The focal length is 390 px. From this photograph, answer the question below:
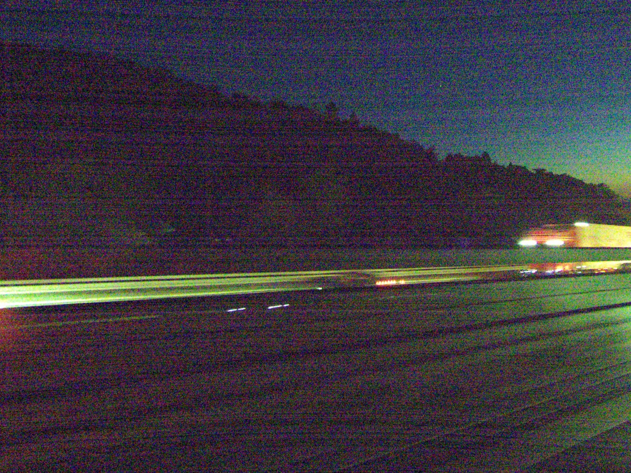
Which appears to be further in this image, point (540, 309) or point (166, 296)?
point (540, 309)

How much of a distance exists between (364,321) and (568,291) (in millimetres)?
2750

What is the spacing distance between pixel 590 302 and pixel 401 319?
2.94 m

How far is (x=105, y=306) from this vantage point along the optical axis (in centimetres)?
213

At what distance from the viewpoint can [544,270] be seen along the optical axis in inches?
172

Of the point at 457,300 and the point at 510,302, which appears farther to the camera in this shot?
the point at 510,302

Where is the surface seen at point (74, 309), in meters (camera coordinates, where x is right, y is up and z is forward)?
(-1.24, -0.36, 2.06)

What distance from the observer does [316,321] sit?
2.66m

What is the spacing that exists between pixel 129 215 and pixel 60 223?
6.34 m

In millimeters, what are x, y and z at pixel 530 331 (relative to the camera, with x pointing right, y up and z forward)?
(2192, -932, 3850)

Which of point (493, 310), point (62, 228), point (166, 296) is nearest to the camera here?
point (166, 296)

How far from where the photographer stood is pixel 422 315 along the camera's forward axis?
314 centimetres

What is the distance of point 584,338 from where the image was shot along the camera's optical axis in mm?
4398

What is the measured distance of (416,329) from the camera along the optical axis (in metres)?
3.11

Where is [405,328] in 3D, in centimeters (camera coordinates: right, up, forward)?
(71, -70, 304)

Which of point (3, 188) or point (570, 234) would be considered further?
point (3, 188)

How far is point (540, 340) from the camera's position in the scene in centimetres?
392

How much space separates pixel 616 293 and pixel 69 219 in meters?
43.7

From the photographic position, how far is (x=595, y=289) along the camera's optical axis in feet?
14.5

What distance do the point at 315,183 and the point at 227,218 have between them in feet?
76.0

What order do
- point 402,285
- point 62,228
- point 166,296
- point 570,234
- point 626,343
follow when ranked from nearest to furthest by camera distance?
point 166,296 < point 402,285 < point 626,343 < point 570,234 < point 62,228

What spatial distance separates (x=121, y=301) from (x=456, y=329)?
9.40 feet

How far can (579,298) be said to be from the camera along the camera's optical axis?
4326mm
